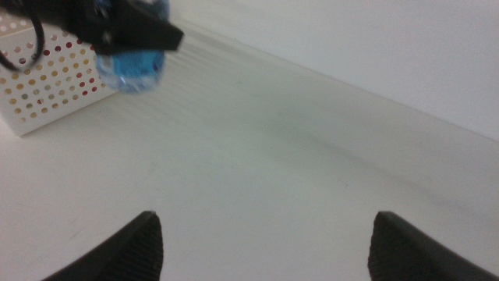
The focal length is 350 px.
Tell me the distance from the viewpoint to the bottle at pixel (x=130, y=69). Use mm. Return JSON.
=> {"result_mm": 311}
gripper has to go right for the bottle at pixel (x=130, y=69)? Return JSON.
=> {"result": false}
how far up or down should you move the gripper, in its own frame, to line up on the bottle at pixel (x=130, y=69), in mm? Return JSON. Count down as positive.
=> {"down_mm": -21}
